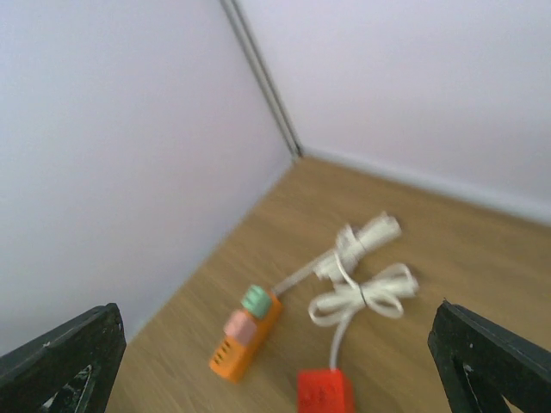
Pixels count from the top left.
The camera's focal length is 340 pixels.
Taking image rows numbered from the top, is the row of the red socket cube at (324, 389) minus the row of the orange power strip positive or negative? positive
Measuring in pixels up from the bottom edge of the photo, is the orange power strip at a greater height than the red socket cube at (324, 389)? yes
